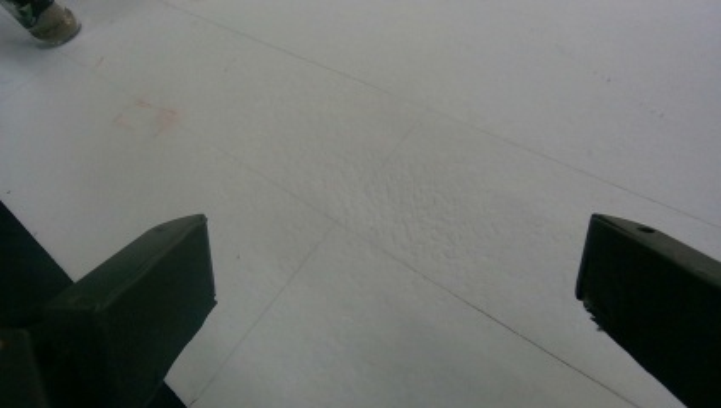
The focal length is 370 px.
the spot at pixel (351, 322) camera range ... 17.4 cm.
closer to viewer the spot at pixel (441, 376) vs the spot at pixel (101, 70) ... The spot at pixel (441, 376).
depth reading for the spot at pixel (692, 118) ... 20.2 cm.
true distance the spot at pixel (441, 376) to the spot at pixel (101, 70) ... 33.6 cm.
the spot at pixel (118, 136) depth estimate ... 25.7 cm.
